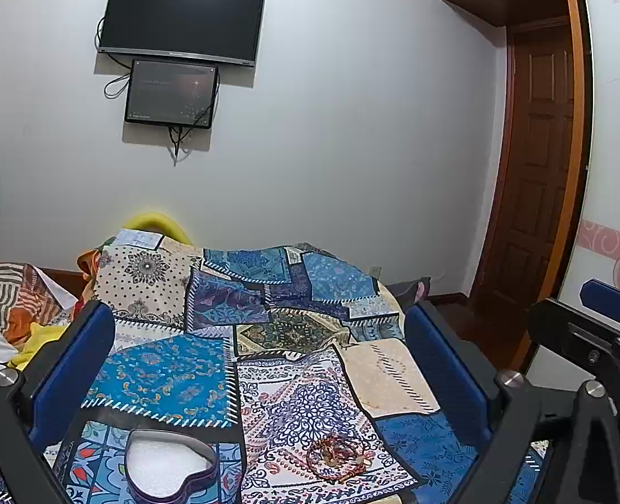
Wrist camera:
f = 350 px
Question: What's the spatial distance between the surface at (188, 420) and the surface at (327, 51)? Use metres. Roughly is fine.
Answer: about 1.68 metres

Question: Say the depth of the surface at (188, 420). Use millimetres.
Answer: about 390 millimetres

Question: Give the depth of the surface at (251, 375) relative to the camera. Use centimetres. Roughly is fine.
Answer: about 50 centimetres

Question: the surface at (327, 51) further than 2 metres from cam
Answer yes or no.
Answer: no

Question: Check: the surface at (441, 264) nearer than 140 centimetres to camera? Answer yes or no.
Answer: no

